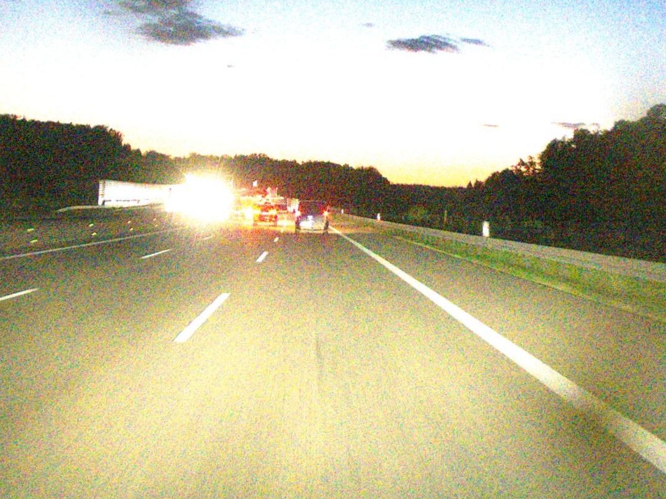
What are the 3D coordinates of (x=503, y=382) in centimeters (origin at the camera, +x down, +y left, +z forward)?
(118, -159, 928)

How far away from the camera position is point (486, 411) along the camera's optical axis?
26.0 ft

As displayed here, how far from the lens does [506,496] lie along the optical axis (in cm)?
550

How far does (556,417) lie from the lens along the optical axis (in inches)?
300

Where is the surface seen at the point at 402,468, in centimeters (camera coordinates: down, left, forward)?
(126, -42, 603)

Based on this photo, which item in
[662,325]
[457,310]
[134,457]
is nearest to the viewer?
[134,457]

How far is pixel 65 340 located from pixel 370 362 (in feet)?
12.1

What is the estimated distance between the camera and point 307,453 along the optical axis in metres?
6.43

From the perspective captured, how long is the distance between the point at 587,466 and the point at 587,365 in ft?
14.2

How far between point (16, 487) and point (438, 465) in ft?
8.08

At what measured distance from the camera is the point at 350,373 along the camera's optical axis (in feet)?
31.1

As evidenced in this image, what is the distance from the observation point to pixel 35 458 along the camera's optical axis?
6.10 metres

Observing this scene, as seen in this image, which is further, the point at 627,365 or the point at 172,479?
the point at 627,365

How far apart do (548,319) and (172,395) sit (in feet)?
26.0

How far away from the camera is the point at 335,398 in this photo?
820 centimetres

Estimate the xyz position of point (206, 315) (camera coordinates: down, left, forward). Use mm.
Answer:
(908, 1838, 14406)

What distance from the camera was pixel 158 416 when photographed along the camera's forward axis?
24.3 feet

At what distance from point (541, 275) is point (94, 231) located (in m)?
28.8

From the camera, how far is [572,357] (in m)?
10.8

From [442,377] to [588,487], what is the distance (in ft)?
12.2

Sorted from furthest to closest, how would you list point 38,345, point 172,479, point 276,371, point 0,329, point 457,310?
1. point 457,310
2. point 0,329
3. point 38,345
4. point 276,371
5. point 172,479

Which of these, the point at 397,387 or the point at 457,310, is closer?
the point at 397,387

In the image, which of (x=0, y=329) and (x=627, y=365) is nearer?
(x=627, y=365)
